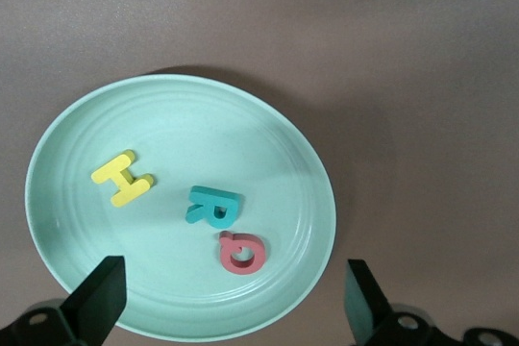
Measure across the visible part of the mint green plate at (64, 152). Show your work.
True span ≈ 19.6 cm
Edges: (54, 120), (308, 293)
Span in the image = √((308 − 54)² + (293 − 120)²) = 307 px
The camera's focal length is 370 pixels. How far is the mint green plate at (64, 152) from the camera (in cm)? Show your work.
Distance from the camera = focal length × true span ÷ span in the image = 370 × 19.6 ÷ 307 = 23.6 cm
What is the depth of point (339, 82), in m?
0.234
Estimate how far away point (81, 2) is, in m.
0.219
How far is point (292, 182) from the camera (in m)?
0.249
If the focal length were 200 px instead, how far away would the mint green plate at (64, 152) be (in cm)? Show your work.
Distance from the camera = focal length × true span ÷ span in the image = 200 × 19.6 ÷ 307 = 12.8 cm
